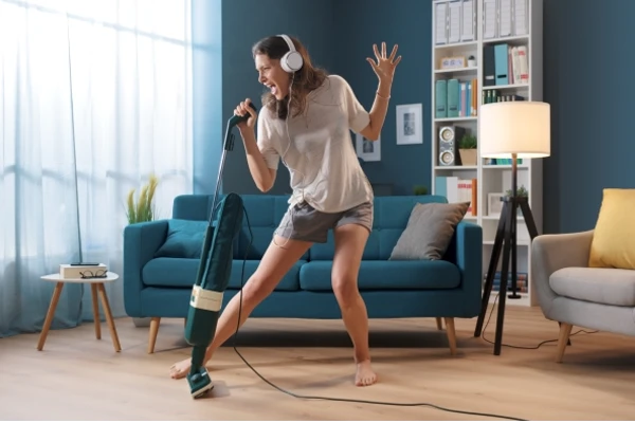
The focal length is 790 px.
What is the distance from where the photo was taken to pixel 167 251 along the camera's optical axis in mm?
3982

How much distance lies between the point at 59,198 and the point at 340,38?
308cm

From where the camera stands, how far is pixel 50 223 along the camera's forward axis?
461 cm

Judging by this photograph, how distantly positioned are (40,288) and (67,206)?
1.65 feet

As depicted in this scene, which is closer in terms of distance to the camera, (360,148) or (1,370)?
(1,370)

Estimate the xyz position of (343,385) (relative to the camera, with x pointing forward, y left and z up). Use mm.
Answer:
(3082, -101, -677)

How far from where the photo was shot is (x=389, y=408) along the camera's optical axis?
106 inches

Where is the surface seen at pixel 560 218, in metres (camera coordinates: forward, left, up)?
(5.69, -1.74, -0.05)

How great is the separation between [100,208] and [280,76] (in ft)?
7.98

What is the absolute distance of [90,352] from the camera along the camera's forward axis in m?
3.79

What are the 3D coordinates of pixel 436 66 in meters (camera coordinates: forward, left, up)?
(5.96, -0.89, 1.09)

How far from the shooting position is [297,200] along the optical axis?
9.83ft

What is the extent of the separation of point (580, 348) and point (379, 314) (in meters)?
1.02

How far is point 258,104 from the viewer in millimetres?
6152

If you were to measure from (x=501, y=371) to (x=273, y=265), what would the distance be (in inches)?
42.9

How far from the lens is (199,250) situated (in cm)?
401

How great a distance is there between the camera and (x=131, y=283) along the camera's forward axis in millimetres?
3807

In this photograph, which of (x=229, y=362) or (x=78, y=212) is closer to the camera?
(x=229, y=362)

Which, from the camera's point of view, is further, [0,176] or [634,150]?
[634,150]

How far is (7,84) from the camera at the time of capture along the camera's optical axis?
14.3 feet

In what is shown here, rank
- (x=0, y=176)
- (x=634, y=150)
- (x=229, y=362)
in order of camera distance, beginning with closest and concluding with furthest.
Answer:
1. (x=229, y=362)
2. (x=0, y=176)
3. (x=634, y=150)

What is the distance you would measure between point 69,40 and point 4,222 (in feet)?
3.74

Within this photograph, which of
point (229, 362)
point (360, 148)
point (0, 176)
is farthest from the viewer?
point (360, 148)
